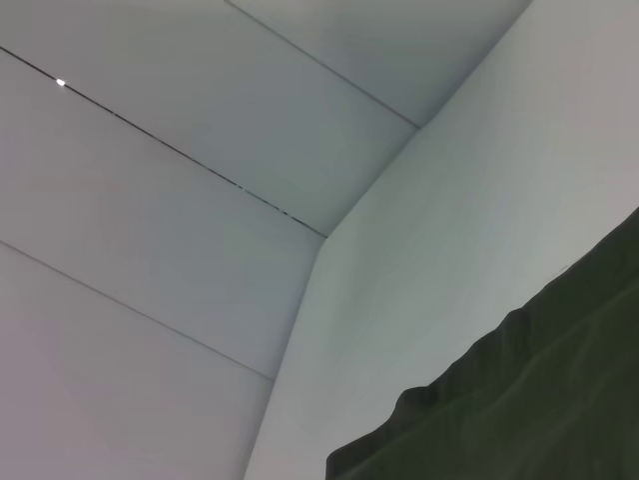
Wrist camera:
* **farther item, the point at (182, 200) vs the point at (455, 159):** The point at (182, 200)
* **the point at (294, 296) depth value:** 1279 mm
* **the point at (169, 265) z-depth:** 1182 mm
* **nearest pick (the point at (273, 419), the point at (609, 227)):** The point at (609, 227)
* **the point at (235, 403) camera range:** 1092 mm
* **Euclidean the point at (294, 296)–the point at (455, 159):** 543 mm
